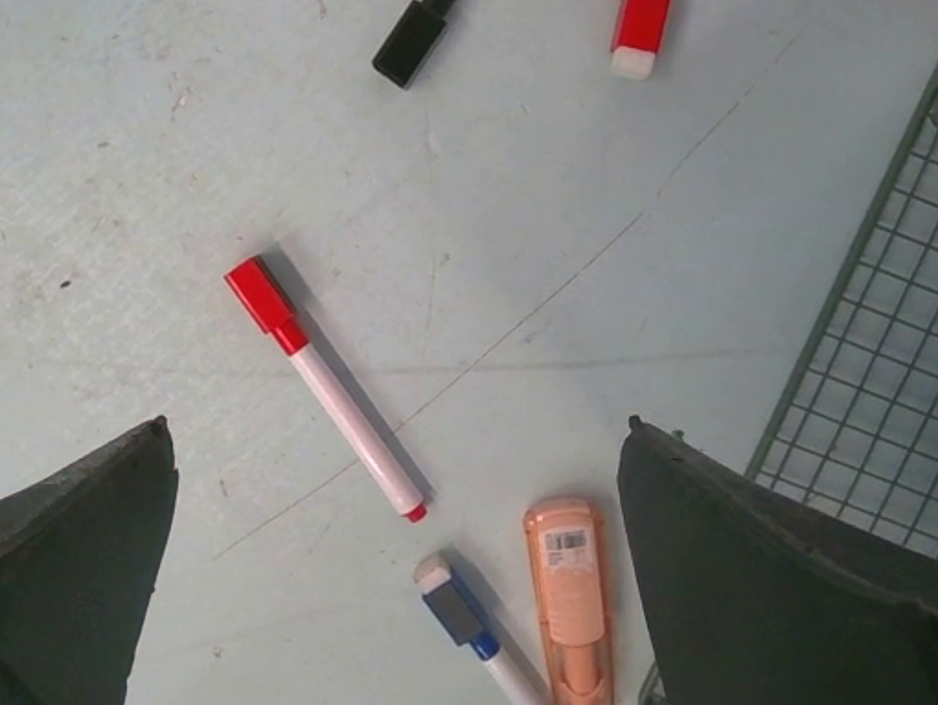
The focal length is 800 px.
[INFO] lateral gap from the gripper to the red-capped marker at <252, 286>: 0.046 metres to the left
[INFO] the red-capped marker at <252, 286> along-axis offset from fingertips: 0.094 metres
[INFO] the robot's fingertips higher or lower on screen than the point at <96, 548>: higher
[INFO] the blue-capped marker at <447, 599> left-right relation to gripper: right
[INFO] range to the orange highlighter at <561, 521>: 0.265 metres
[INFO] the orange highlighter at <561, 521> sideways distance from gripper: 0.054 metres to the right
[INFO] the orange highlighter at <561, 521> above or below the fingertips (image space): below
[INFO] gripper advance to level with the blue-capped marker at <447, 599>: 0.022 metres
